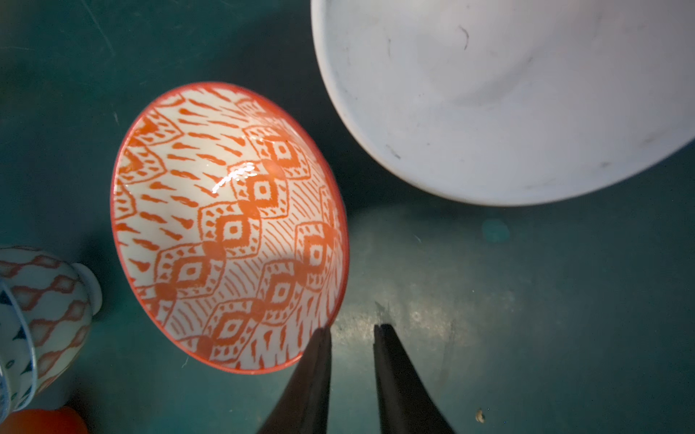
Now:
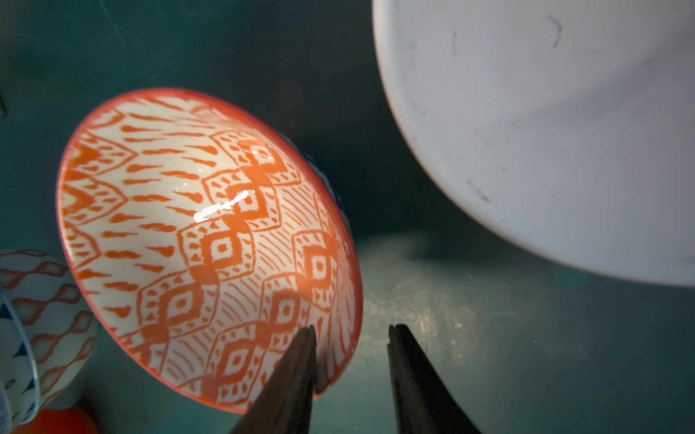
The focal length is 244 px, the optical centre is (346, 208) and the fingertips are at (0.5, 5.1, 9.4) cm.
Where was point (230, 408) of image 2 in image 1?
[220, 365]
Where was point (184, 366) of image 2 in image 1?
[185, 324]
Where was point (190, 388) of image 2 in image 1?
[187, 344]
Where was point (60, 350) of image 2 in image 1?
[55, 336]
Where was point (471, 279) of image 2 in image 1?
[420, 243]
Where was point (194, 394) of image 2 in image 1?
[190, 349]
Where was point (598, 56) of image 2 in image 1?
[497, 56]
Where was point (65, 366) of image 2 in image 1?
[61, 351]
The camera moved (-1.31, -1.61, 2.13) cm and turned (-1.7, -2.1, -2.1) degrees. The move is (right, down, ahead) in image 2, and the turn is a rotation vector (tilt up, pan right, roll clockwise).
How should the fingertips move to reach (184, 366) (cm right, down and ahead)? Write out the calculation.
Match in image 1: (185, 324)
Lens distortion: small
Without the rotation = (185, 324) rotated by (1.7, 2.1, 2.1) degrees = (196, 307)
Parallax in y = 307 - 366 = -59 px
Pixels from centre = 307 - 208 = 99 px
Depth = (focal length * move down - pixels from centre * move ahead) / parallax = (244 * (-1.61) - 99 * 2.13) / (-59) = (-392.84 - 210.87) / (-59) = -603.71 / (-59) = 10.2 cm
Right of the camera: about -6.8 cm
Down from the camera: about 6.2 cm
From the fingertips = (right, down, depth) - fingertips = (-6.8, 6.2, 10.2) - (0.5, 5.1, 9.4) = (-7.3, 1.1, 0.8) cm
If I closed now, would that point be between the fingertips? no
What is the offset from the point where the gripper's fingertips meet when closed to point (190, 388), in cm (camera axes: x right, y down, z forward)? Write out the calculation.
Match in image 1: (187, 344)
Lens distortion: small
Without the rotation = (187, 344) rotated by (1.7, 2.1, 2.1) degrees = (197, 326)
Parallax in y = 326 - 388 = -62 px
Pixels from centre = 326 - 208 = 118 px
Depth = (focal length * move down - pixels from centre * move ahead) / parallax = (244 * (-1.61) - 118 * 2.13) / (-62) = (-392.84 - 251.34) / (-62) = -644.18 / (-62) = 10.4 cm
Right of the camera: about -6.7 cm
Down from the camera: about 7.2 cm
From the fingertips = (right, down, depth) - fingertips = (-6.7, 7.2, 10.4) - (0.5, 5.1, 9.4) = (-7.2, 2.1, 1.0) cm
If I closed now, would that point be between the fingertips? no
